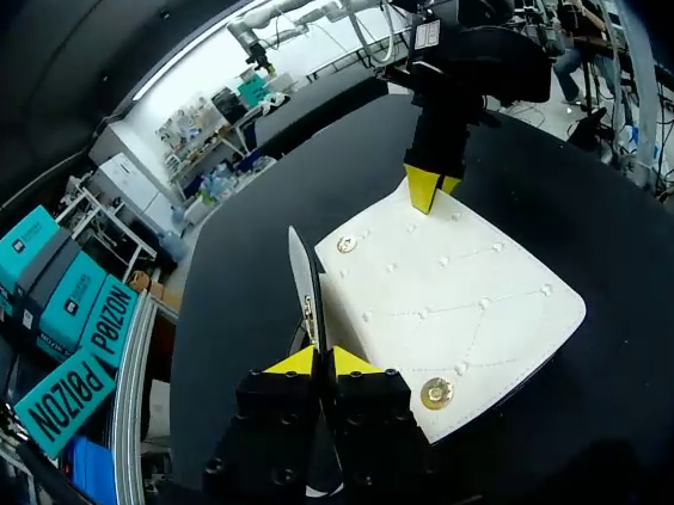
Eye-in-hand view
- How far away does point <239, 357> sit from the point where this was shot in m?
- roughly 0.282 meters
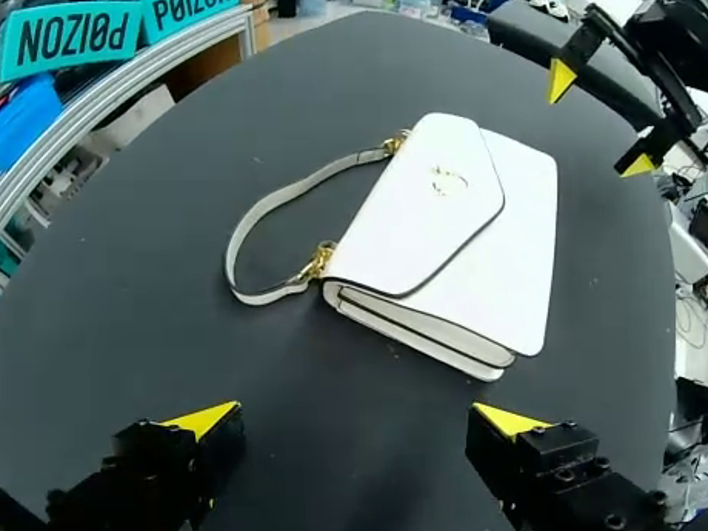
- How far away does point <439, 474> sit from the point where this was shot in m?
- roughly 0.174 meters
